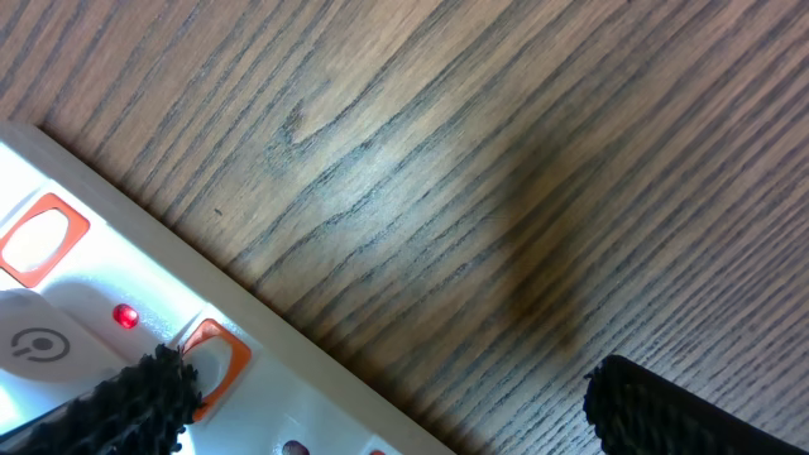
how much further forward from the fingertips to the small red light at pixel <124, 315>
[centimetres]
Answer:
1.1 cm
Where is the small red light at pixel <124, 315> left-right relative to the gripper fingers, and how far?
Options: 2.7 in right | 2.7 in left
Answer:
2.7 in left
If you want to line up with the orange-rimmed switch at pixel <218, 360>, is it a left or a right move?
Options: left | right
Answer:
left
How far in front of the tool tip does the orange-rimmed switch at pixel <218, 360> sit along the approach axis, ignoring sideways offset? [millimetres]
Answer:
6 mm
